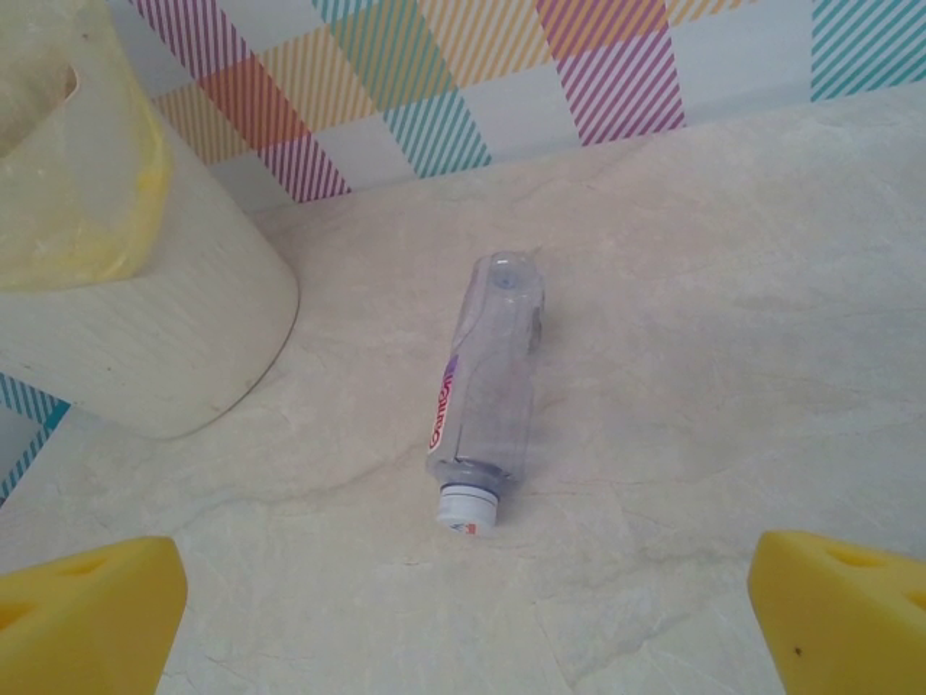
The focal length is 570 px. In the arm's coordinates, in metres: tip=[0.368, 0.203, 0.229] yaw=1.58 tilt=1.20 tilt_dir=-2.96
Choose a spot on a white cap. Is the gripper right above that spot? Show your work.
White cap: at (468, 507)
Spot straight below the gripper: below the image
Offset right in the image ≈ -0.075 m
Offset up in the image ≈ 0.098 m
Image right, in the arm's axes = (cos(yaw), sin(yaw)) = (cos(1.58), sin(1.58)) = (-0.009, 1.000)
Image up, in the arm's axes = (-sin(yaw), cos(yaw)) = (-1.000, -0.009)
Move = offset right × image right + offset up × image up = -0.075 × (-0.009, 1.000) + 0.098 × (-1.000, -0.009) = (-0.097, -0.076) m
New position = tip + move = (0.368, 0.203) + (-0.097, -0.076) = (0.271, 0.127) m
Length of the move = √((-0.097)² + (-0.076)²) = 0.123 m
Lined up (within 0.02 m)? 0.123 ≥ 0.02, so no
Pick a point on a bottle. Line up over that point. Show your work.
Bottle: at (478, 449)
Spot straight below the gripper: below the image
Offset right in the image ≈ -0.065 m
Offset up in the image ≈ 0.126 m
Image right, in the arm's axes = (cos(yaw), sin(yaw)) = (cos(1.58), sin(1.58)) = (-0.009, 1.000)
Image up, in the arm's axes = (-sin(yaw), cos(yaw)) = (-1.000, -0.009)
Move = offset right × image right + offset up × image up = -0.065 × (-0.009, 1.000) + 0.126 × (-1.000, -0.009) = (-0.125, -0.066) m
New position = tip + move = (0.368, 0.203) + (-0.125, -0.066) = (0.243, 0.137) m
Length of the move = √((-0.125)² + (-0.066)²) = 0.141 m
Lined up already (within 0.02 m)? 0.141 ≥ 0.02, so no
